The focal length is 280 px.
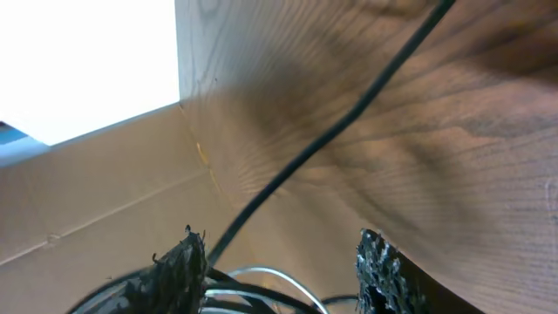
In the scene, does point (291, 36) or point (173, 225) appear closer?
point (291, 36)

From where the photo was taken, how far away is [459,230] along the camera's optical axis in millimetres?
151

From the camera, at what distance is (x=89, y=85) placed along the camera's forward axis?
1.940 feet

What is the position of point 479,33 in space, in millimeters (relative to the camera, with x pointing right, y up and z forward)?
(77, 46, 106)

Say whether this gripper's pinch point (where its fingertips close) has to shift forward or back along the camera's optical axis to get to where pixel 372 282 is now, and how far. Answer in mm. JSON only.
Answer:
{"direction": "back", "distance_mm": 19}

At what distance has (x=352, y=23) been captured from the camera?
0.157 meters

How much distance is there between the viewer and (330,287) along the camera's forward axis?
36.2 centimetres

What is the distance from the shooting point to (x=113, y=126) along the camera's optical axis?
0.789 meters

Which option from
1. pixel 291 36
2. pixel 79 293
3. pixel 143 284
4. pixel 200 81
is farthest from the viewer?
pixel 79 293

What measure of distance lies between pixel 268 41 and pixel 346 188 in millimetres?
143

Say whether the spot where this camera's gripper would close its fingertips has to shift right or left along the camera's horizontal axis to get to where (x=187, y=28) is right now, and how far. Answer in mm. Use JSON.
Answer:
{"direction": "left", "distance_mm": 139}

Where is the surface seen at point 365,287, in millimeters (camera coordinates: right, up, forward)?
(26, -39, 82)

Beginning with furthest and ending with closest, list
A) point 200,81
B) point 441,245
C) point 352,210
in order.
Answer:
point 200,81, point 352,210, point 441,245

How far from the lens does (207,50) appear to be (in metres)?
0.400

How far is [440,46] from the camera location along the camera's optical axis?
0.120 meters

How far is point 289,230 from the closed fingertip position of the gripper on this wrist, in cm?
33.2

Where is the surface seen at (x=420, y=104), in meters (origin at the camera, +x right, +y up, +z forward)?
(0.072, 0.026, 0.140)

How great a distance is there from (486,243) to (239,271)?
76.1 centimetres

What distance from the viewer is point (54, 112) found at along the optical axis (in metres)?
0.627

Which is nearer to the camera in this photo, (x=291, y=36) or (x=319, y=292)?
(x=291, y=36)

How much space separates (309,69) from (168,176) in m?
0.687

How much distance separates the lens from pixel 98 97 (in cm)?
64.6

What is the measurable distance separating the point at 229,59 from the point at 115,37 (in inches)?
11.50

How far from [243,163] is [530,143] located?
409 millimetres

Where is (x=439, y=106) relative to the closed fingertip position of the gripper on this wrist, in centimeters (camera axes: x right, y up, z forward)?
(7.7, 5.8, 3.7)

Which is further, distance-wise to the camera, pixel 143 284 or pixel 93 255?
pixel 93 255

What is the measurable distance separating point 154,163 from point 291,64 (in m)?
0.678
